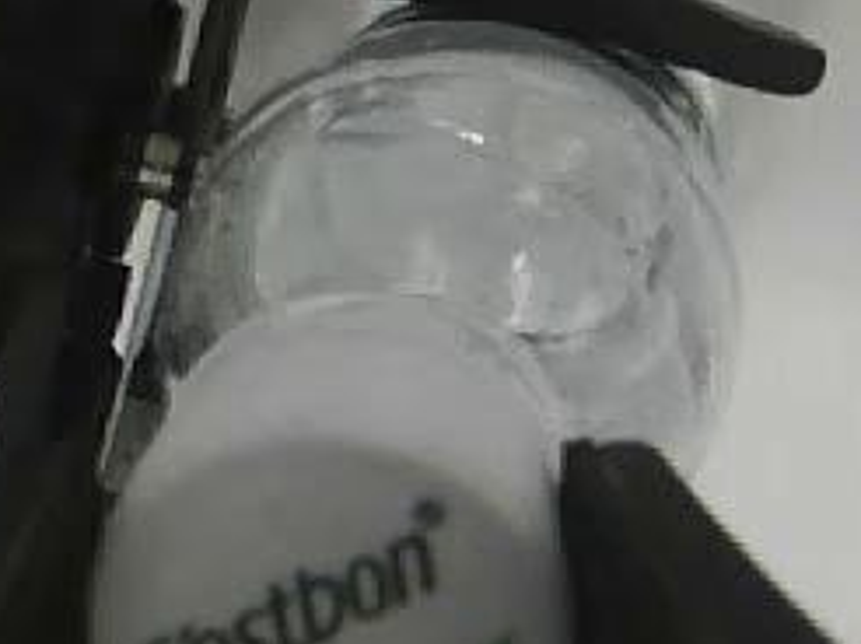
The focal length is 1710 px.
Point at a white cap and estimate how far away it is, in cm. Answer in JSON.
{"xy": [330, 586], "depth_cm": 9.8}
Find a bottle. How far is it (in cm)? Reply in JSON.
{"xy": [456, 257], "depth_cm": 15.9}
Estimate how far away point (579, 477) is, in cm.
11.0
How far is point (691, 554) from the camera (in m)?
0.099
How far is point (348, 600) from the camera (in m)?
0.098
